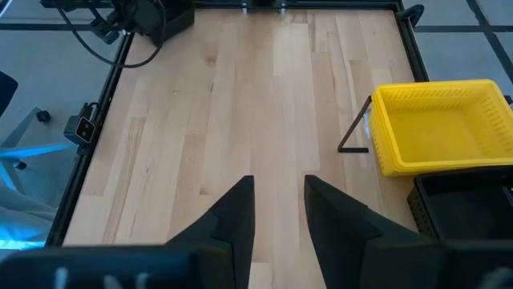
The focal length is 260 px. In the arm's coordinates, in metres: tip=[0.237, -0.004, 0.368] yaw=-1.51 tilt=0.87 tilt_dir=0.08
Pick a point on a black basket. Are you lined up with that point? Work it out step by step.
Black basket: pixel (460, 200)
Spot straight below the gripper: (267, 265)
Error right in the image ~ 0.253 m
Error up in the image ~ 0.065 m
Image right, in the arm's axes = (cos(yaw), sin(yaw)) = (cos(-1.51), sin(-1.51)) = (0.061, -0.998)
Image up, in the arm's axes = (-sin(yaw), cos(yaw)) = (0.998, 0.061)
Move = error right * image right + error up * image up = 0.253 * (0.061, -0.998) + 0.065 * (0.998, 0.061) = (0.080, -0.249) m
Target = tip + move = (0.237, -0.004) + (0.080, -0.249) = (0.317, -0.253) m
Distance to move = sqrt(0.080**2 + (-0.249)**2) = 0.262 m
Lined up (within 0.02 m)? 0.262 >= 0.02, so no
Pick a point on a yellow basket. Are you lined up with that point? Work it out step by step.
Yellow basket: pixel (442, 120)
Spot straight below the gripper: (267, 265)
Error right in the image ~ 0.260 m
Error up in the image ~ 0.180 m
Image right, in the arm's axes = (cos(yaw), sin(yaw)) = (cos(-1.51), sin(-1.51)) = (0.061, -0.998)
Image up, in the arm's axes = (-sin(yaw), cos(yaw)) = (0.998, 0.061)
Move = error right * image right + error up * image up = 0.260 * (0.061, -0.998) + 0.180 * (0.998, 0.061) = (0.196, -0.248) m
Target = tip + move = (0.237, -0.004) + (0.196, -0.248) = (0.433, -0.252) m
Distance to move = sqrt(0.196**2 + (-0.248)**2) = 0.316 m
Lined up (within 0.02 m)? 0.316 >= 0.02, so no
